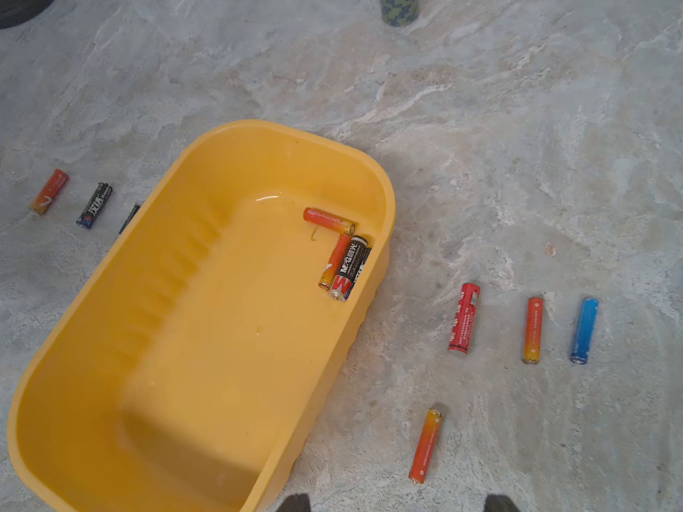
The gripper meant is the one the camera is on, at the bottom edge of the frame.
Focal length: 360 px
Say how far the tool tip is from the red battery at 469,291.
18.1 centimeters.
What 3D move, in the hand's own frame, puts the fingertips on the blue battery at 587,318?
The TCP reaches the blue battery at 587,318 after a tool-frame translation of 13.0 centimeters to the right, 3.0 centimeters down and 15.5 centimeters forward.
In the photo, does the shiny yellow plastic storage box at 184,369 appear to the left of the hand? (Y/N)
Y
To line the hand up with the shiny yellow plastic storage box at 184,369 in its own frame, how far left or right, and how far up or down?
Move 16.1 centimeters to the left and 7.5 centimeters down.
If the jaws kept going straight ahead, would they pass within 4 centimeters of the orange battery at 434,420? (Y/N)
N
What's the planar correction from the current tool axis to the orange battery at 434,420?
The in-plane displacement from the gripper axis to the orange battery at 434,420 amounts to 2.4 centimeters to the right and 8.0 centimeters down.
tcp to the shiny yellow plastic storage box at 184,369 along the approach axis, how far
Looks like 16.0 centimeters.
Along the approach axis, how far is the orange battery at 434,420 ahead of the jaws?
11.7 centimeters in the pointing direction.
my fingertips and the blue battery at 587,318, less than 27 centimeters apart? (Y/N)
Y
